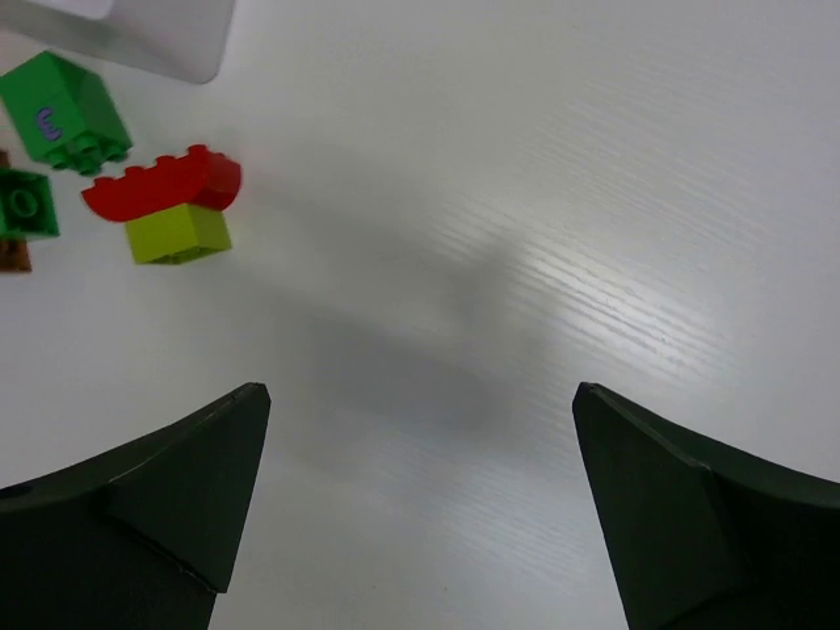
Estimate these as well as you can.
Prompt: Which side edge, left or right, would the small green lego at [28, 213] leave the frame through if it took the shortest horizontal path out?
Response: left

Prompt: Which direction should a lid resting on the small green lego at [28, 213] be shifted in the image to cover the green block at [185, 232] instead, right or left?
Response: right

